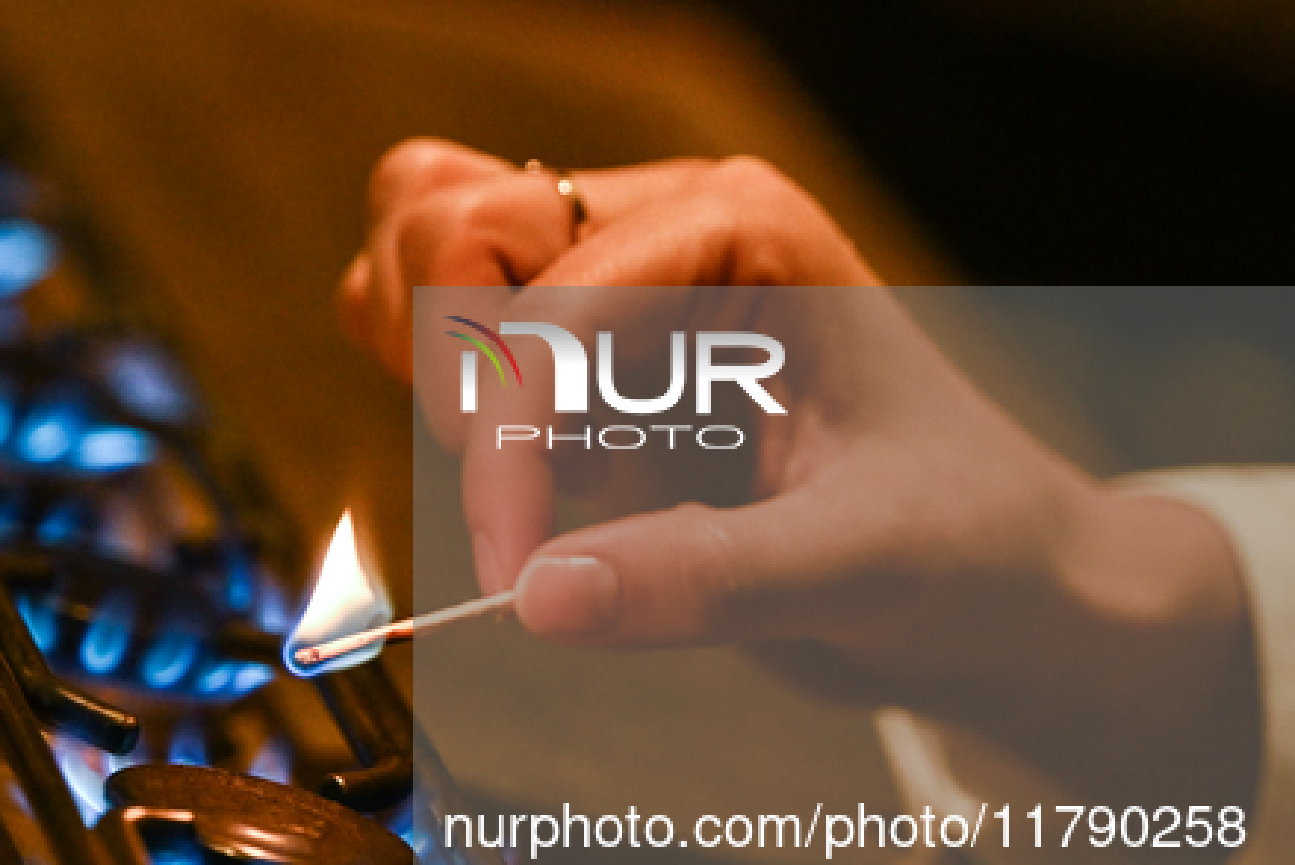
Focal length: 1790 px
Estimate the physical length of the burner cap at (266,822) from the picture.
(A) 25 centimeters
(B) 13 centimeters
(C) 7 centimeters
C
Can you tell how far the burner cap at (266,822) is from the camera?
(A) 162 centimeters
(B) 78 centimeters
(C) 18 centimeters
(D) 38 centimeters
D
